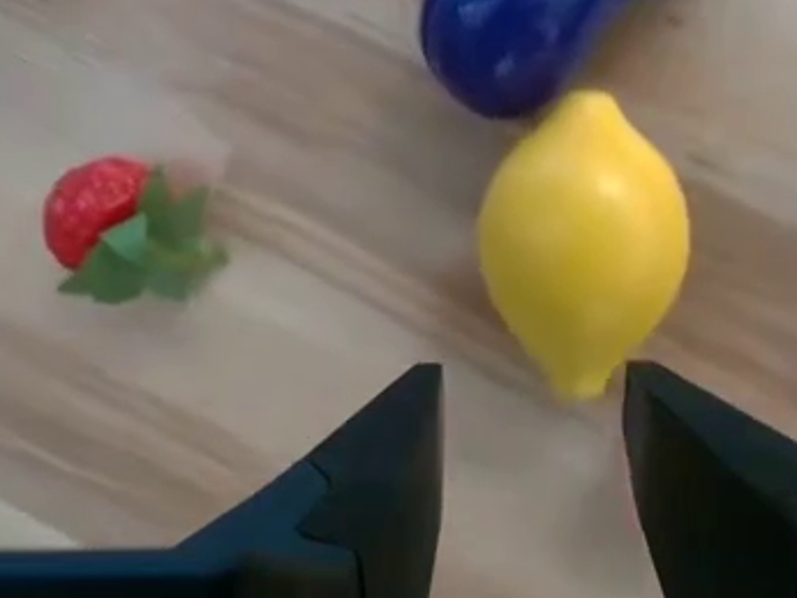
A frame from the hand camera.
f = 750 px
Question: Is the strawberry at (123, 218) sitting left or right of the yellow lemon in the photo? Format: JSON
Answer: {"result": "left"}

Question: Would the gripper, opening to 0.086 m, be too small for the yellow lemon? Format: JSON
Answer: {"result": false}

